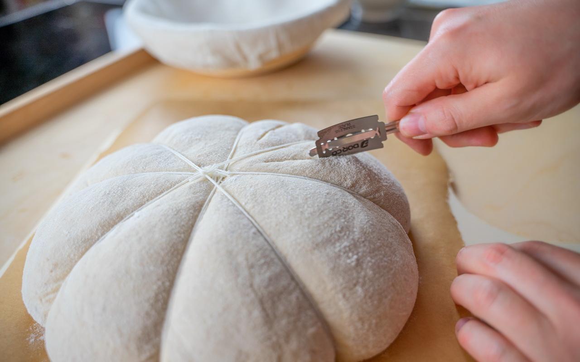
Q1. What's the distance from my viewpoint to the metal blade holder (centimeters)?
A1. 33.5 centimetres

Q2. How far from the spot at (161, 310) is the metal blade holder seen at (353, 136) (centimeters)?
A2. 14.8 centimetres

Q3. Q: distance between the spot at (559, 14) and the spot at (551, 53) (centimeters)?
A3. 2.1 centimetres

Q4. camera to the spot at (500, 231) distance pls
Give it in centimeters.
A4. 37.2 centimetres

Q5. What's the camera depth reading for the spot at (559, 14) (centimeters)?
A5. 29.6 centimetres

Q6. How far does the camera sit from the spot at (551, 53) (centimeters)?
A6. 29.5 centimetres

